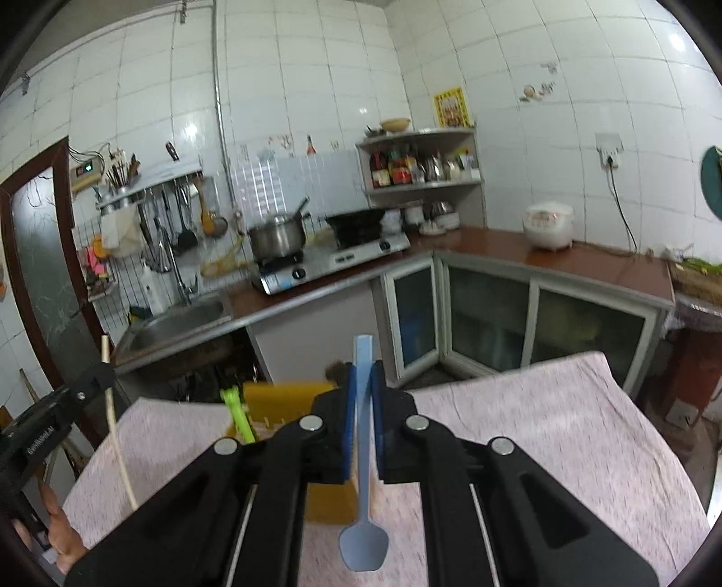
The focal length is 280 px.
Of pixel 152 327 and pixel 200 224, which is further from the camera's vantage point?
pixel 200 224

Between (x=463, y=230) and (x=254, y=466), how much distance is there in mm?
1738

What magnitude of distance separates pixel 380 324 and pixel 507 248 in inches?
27.83

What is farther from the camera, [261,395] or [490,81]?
[490,81]

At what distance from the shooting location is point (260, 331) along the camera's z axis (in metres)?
0.973

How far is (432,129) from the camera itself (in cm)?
135.1

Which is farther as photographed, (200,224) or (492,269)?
(200,224)

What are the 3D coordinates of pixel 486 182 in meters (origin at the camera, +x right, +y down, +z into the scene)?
(0.769, -0.699, 1.485)

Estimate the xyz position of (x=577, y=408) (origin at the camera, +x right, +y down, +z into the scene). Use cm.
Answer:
(34.3, 17.9, 31.4)

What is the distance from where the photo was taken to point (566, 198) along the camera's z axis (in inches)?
42.99

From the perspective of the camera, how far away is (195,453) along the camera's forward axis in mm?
357

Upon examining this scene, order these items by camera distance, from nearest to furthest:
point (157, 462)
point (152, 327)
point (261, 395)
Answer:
point (261, 395)
point (157, 462)
point (152, 327)

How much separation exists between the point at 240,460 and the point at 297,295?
0.959m

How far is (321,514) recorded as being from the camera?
0.770 ft

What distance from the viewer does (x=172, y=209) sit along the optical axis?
1.066 meters

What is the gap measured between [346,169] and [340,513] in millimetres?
1706

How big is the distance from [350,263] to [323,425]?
1087 millimetres

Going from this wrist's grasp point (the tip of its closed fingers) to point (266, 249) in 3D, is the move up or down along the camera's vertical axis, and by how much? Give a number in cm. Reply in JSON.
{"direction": "up", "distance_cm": 23.0}

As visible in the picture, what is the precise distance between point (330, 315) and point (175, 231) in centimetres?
86.1

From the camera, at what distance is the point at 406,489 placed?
0.284m

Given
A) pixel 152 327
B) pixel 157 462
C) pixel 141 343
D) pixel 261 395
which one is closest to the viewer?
pixel 261 395

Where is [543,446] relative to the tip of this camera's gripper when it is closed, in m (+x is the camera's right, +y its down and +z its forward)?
(0.253, 0.173, 0.152)

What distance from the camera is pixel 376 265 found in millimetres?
1174

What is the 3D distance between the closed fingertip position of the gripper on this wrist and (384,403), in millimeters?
41

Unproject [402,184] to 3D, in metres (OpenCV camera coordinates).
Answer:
(0.246, -0.659, 1.547)

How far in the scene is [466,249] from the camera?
3.984ft

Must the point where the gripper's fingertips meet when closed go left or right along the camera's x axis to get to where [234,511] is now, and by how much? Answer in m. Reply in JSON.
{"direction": "left", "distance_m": 0.032}
